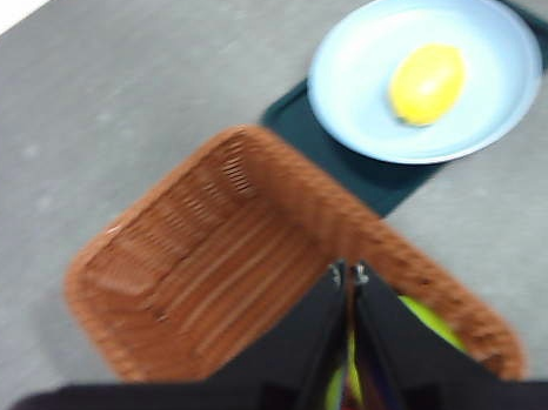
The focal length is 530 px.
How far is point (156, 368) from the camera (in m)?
0.369
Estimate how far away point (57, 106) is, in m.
0.582
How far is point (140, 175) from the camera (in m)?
0.515
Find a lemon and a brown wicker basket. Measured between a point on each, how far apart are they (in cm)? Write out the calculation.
Lemon: at (426, 85), depth ≈ 44.4 cm
Brown wicker basket: at (193, 273), depth ≈ 44.4 cm
Difference across the image ≈ 24.9 cm
Depth difference = 44.4 − 44.4 = 0.0 cm
Total distance = √(difference across the image² + depth difference²) = √(24.9² + 0.0²) = 24.9 cm
